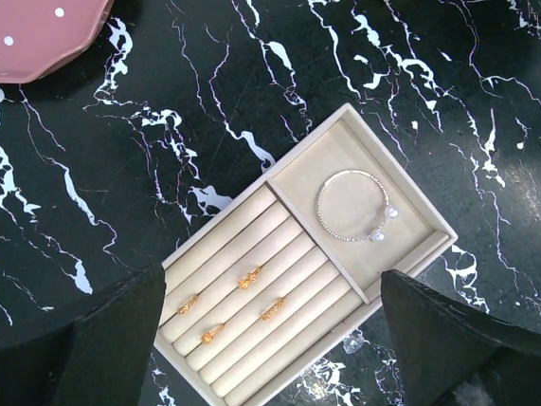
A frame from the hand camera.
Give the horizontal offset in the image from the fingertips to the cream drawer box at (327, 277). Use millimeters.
That's 40 mm right.

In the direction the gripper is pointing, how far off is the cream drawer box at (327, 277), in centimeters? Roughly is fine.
That'd be 8 cm.

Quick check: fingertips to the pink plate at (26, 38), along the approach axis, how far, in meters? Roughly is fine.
0.21 m along the approach axis.

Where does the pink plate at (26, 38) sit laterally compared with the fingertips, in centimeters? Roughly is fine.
Best guess: 19 cm left.

